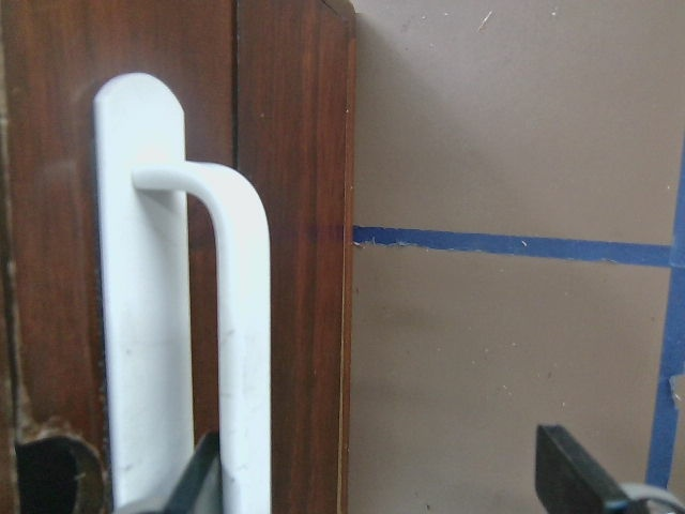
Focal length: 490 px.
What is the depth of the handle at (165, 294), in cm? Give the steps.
True size ≈ 4.0 cm
Opposite edges: (102, 297), (268, 290)
Size in the image = √((268 − 102)² + (297 − 290)²) = 166 px
Depth = focal length × true size ÷ size in the image = 490 × 4.0 ÷ 166 = 11.8 cm
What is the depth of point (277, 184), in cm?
19.7
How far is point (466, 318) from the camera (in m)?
0.261
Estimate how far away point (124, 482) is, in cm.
12.6
